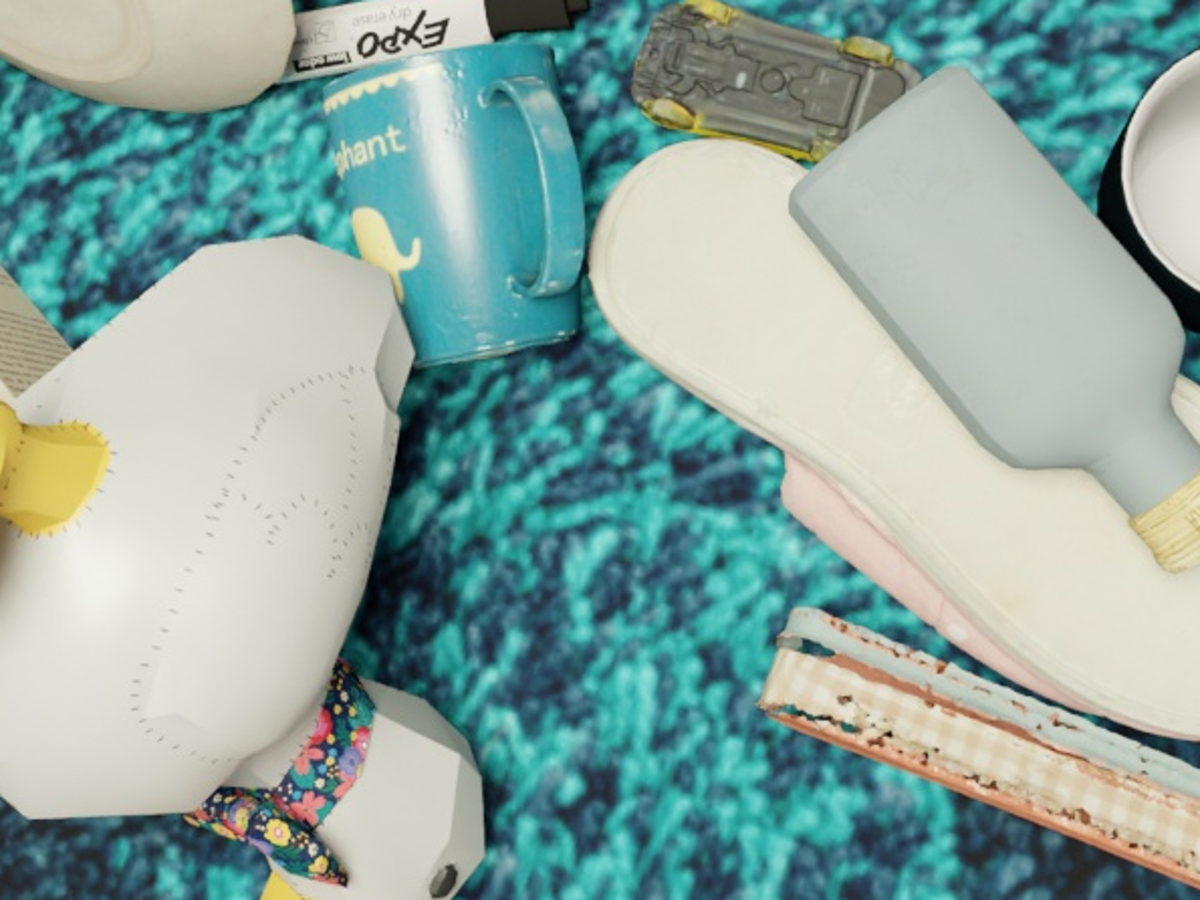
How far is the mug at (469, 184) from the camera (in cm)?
64.1
